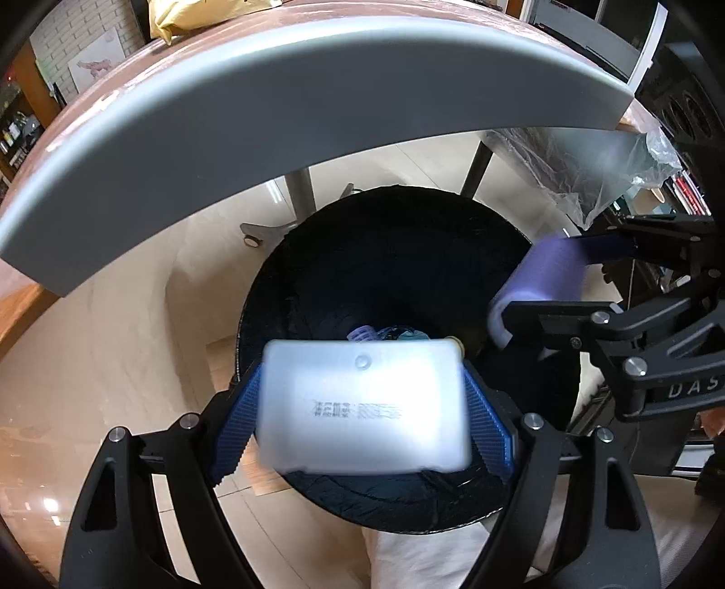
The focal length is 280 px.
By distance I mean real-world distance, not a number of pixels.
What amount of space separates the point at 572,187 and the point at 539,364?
349 millimetres

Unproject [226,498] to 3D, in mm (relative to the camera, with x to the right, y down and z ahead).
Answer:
(-411, 623, 615)

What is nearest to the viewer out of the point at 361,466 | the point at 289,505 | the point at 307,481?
the point at 361,466

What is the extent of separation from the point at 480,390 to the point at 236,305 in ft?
2.910

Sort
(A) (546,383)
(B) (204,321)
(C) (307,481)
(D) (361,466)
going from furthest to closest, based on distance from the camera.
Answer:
(B) (204,321) → (A) (546,383) → (C) (307,481) → (D) (361,466)

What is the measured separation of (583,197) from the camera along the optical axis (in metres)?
0.320

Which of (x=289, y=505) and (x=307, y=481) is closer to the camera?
(x=307, y=481)

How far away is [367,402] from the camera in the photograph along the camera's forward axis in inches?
3.55

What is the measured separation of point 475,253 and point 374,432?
17.5 cm

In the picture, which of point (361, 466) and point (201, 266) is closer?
point (361, 466)

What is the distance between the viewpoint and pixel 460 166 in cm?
112.1

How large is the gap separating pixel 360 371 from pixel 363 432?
0.022 metres

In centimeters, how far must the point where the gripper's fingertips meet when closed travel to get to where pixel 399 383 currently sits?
3.9

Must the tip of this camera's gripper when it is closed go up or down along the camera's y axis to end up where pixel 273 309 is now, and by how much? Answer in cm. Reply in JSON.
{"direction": "up", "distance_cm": 2.6}

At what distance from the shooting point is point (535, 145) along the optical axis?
0.384 meters

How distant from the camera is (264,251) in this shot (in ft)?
3.014

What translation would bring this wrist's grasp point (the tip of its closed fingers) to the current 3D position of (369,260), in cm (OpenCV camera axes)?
(0.8, -6.4, 9.4)

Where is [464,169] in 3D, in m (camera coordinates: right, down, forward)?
(0.478, -0.577, 1.114)

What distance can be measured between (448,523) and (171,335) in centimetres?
97.2

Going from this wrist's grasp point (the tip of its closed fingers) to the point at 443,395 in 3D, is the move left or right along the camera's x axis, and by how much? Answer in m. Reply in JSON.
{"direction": "right", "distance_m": 0.030}

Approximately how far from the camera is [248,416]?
8.4 centimetres

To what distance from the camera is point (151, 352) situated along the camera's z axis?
2.491 feet

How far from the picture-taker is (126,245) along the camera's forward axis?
0.055m

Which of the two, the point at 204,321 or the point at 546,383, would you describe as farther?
the point at 204,321

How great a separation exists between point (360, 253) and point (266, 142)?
0.547ft

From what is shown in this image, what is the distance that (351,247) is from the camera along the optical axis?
0.702ft

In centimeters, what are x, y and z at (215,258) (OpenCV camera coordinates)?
(-52.6, -13.6, 91.3)
